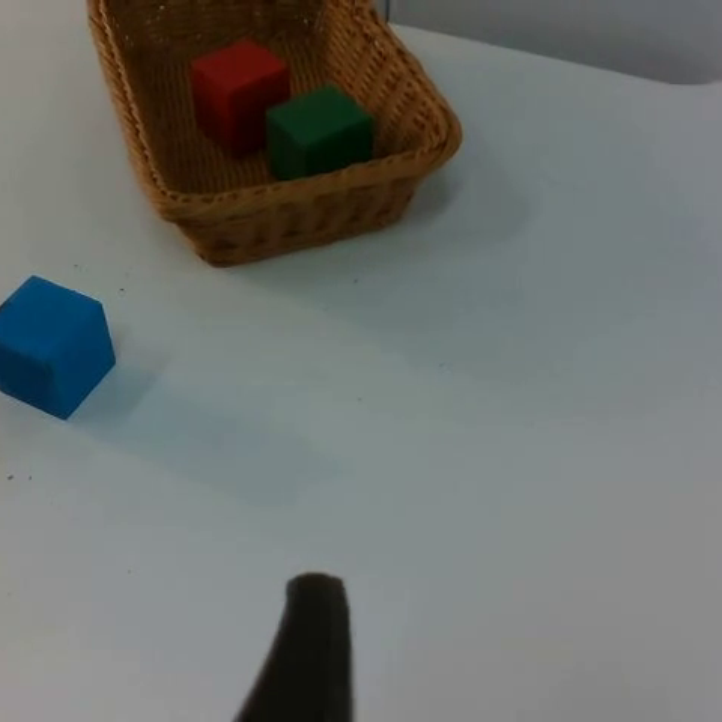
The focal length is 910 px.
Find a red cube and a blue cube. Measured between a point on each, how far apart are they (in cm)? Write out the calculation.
Red cube: at (241, 78), depth ≈ 60.0 cm
Blue cube: at (44, 342), depth ≈ 47.5 cm
Offset in the image plane ≈ 20.4 cm
Depth offset = 60.0 − 47.5 = 12.5 cm
Straight-line distance = √(offset in the image plane² + depth offset²) = √(20.4² + 12.5²) = 23.9 cm
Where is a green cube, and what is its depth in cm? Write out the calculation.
Pixel: (318, 134)
Opposite edges: (267, 140), (372, 120)
Span in pixels = √((372 − 267)² + (140 − 120)²) = 107 px
Actual span ≈ 6.8 cm
Depth = focal length × actual span ÷ span in pixels = 910 × 6.8 ÷ 107 = 57.8 cm
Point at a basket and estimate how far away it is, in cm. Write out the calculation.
Pixel: (238, 217)
Opposite edges: (126, 141), (424, 71)
Span in pixels = √((424 − 126)² + (141 − 71)²) = 306 px
Actual span ≈ 19.4 cm
Depth = focal length × actual span ÷ span in pixels = 910 × 19.4 ÷ 306 = 57.7 cm
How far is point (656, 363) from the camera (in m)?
0.506
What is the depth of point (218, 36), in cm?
72.1
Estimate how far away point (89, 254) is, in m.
0.592
